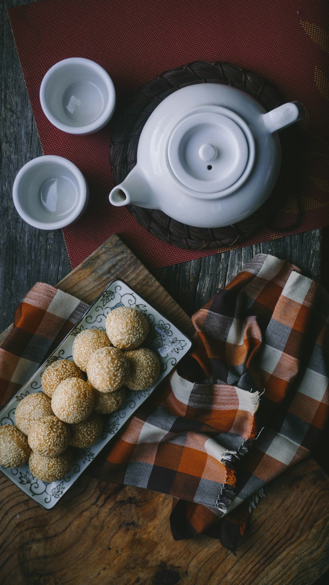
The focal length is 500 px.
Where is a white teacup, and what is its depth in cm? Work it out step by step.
Position in the image: (78, 96)
Edge pixels: (52, 65), (103, 126)
Span in the image = sqrt((103 - 52)^2 + (126 - 65)^2) = 80 px
True span ≈ 8.2 cm
Depth = focal length * true span / span in the image = 500 * 8.2 / 80 = 51.2 cm
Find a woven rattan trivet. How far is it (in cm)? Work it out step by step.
Position in the image: (136, 126)
Edge pixels: (161, 75), (245, 238)
Span in the image = sqrt((245 - 161)^2 + (238 - 75)^2) = 183 px
True span ≈ 18.7 cm
Depth = focal length * true span / span in the image = 500 * 18.7 / 183 = 51.1 cm
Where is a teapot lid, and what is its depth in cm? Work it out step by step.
Position in the image: (211, 150)
Edge pixels: (198, 196), (221, 107)
Span in the image = sqrt((221 - 198)^2 + (196 - 107)^2) = 92 px
True span ≈ 7.7 cm
Depth = focal length * true span / span in the image = 500 * 7.7 / 92 = 41.8 cm
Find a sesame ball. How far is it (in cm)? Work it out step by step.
Position in the image: (107, 369)
Edge pixels: (100, 390), (115, 347)
Span in the image = sqrt((115 - 100)^2 + (390 - 347)^2) = 46 px
True span ≈ 4.2 cm
Depth = focal length * true span / span in the image = 500 * 4.2 / 46 = 45.7 cm
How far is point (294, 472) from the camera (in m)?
0.530
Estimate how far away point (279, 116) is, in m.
0.413
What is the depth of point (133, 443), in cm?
51.6
